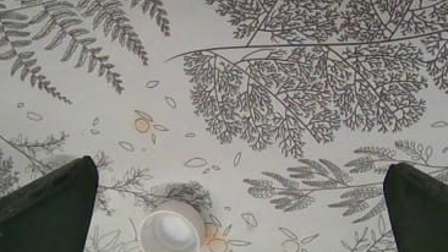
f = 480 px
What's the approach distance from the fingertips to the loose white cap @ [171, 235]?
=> 2.4 cm.
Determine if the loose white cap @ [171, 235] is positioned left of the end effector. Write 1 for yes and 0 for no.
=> 1
